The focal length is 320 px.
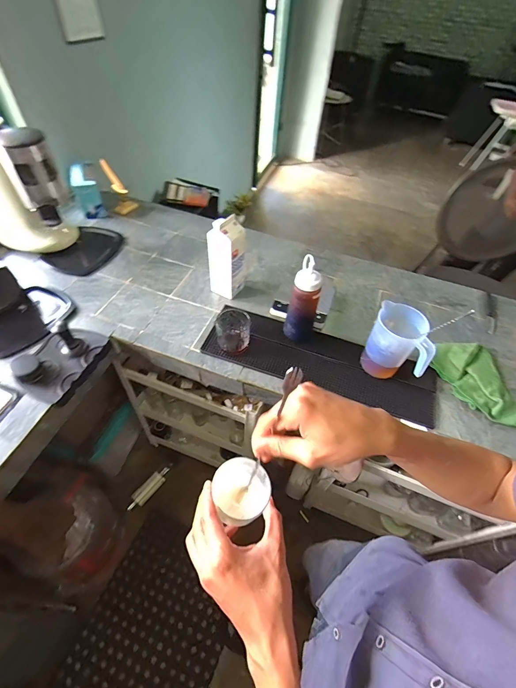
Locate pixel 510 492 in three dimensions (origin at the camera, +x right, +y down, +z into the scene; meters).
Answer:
(0.306, 0.181, 0.386)

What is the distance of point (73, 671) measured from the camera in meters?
1.06

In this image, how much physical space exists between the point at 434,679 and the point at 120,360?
969mm

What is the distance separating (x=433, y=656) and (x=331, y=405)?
9.77 inches

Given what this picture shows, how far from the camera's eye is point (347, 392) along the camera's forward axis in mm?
772

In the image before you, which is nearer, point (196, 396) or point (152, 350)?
point (152, 350)

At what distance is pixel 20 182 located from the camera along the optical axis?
842mm

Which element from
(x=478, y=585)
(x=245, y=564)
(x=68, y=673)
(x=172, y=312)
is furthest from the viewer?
(x=68, y=673)

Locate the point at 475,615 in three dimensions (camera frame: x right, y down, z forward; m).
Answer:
(0.203, 0.253, 0.297)

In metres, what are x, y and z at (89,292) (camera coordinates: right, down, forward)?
(-0.495, -0.153, 0.934)

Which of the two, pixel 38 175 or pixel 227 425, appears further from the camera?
pixel 227 425

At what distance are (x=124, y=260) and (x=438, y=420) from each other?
997 millimetres

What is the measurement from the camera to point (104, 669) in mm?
1078

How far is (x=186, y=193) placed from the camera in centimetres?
167.9

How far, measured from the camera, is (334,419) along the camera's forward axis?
12.68 inches

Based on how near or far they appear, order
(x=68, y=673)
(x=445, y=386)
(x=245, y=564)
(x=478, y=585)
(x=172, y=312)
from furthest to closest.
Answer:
(x=68, y=673) → (x=172, y=312) → (x=445, y=386) → (x=478, y=585) → (x=245, y=564)

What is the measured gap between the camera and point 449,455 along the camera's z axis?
374 millimetres

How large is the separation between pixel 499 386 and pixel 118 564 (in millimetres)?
1461

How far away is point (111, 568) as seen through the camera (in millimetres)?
1237

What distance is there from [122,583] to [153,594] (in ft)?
0.43

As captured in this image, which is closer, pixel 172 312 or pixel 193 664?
pixel 172 312

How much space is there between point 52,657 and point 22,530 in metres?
0.75

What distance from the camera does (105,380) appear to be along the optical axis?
1213mm
